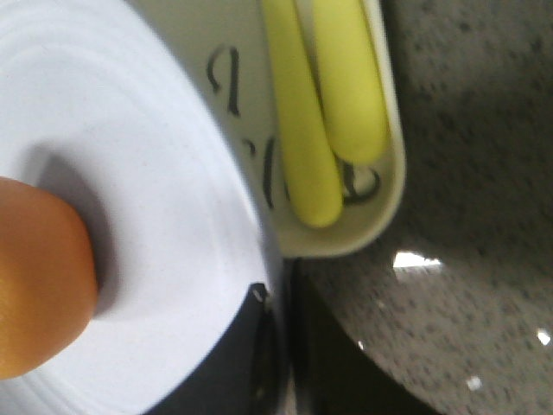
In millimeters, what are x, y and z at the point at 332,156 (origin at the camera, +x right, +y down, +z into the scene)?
(22, -15, 161)

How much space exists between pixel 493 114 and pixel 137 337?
15.8 centimetres

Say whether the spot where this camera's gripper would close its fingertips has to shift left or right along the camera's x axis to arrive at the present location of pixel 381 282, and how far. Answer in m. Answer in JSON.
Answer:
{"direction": "right", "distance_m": 0.039}

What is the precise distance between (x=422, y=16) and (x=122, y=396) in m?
0.195

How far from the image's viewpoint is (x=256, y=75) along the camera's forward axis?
173mm

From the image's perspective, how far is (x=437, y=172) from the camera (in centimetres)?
15.0

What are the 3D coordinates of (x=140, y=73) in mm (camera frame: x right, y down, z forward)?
(-44, -41, 140)

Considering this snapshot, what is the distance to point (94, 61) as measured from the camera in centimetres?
14.9

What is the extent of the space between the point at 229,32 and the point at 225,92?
0.078 feet

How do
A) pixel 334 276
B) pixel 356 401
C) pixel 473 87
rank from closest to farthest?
1. pixel 356 401
2. pixel 473 87
3. pixel 334 276

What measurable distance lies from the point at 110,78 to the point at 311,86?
7.2 centimetres

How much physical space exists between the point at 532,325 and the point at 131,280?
146 mm

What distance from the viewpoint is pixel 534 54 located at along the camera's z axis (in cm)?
13.2

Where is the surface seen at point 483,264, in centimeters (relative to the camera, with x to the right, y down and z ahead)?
(7.3, 2.3, 14.8)

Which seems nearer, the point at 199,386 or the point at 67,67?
the point at 199,386

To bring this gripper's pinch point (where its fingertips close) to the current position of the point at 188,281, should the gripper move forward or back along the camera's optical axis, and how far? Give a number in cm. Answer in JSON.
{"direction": "forward", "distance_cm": 3.8}

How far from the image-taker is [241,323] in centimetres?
9.0

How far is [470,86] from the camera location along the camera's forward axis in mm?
141

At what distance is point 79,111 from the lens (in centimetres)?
16.2

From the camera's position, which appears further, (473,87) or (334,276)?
(334,276)

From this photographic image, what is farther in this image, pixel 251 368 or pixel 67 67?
pixel 67 67

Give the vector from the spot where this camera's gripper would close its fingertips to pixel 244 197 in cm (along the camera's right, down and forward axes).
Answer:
(-1.1, -3.2, 0.9)

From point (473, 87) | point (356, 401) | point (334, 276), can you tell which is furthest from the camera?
point (334, 276)

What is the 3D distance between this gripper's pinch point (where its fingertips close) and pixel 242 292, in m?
0.028

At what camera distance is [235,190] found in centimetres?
13.2

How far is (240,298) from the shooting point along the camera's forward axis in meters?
0.142

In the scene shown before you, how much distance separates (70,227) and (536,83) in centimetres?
16.7
